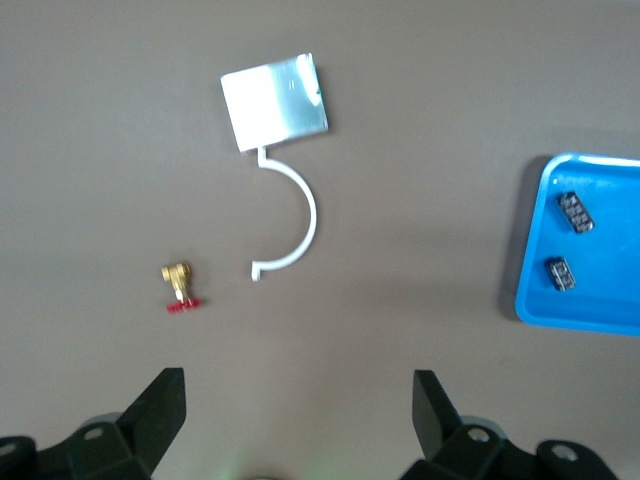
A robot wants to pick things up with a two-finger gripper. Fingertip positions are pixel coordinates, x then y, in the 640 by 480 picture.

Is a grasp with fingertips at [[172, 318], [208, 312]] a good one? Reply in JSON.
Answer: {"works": false, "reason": "misses"}

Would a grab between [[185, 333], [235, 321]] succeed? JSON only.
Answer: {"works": false, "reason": "misses"}

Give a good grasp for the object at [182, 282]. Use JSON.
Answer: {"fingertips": [[170, 292], [197, 287]]}

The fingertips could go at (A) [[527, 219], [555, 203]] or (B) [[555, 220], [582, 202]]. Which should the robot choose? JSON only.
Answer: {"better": "B", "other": "finger_hits_object"}

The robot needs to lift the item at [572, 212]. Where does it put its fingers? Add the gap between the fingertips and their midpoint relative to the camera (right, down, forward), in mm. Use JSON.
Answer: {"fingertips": [[541, 211], [596, 214]], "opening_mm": 86, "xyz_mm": [377, -48, 589]}

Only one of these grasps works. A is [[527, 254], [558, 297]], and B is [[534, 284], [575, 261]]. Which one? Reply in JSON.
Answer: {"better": "B", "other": "slips"}

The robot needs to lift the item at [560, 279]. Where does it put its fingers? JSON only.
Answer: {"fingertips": [[540, 248], [568, 293]]}

